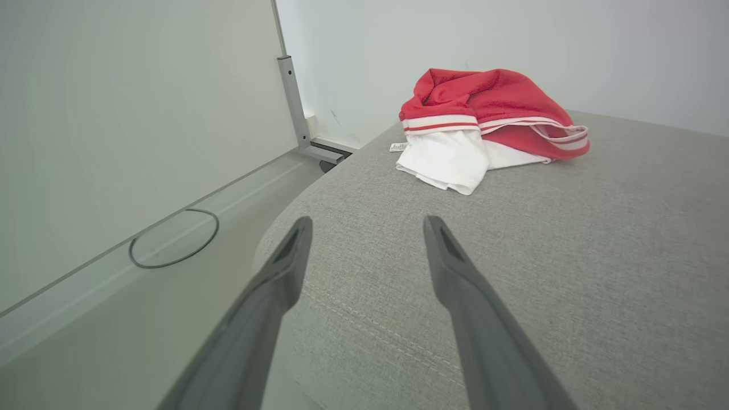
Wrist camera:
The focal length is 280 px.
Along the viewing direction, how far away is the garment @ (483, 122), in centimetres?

33.0

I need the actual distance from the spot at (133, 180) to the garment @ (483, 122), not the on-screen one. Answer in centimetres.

75.7

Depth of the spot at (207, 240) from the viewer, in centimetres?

81.3

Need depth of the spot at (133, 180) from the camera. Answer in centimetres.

63.9

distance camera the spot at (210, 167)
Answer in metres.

0.781

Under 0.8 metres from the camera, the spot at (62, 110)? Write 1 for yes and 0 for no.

1

